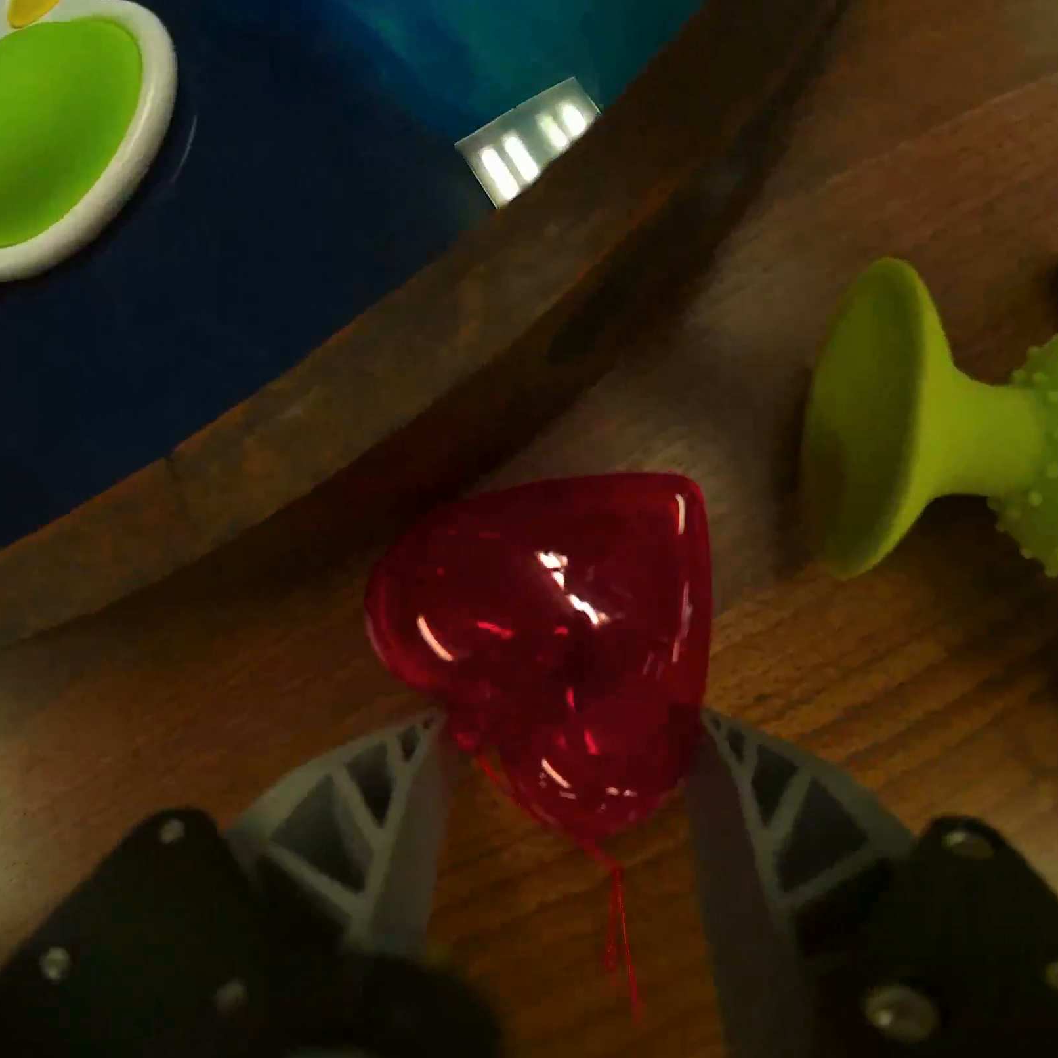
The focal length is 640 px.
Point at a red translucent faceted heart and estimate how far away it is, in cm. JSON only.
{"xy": [547, 610], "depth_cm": 11.5}
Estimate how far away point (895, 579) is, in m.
0.13
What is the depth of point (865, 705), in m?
0.13
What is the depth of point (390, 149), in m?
0.12
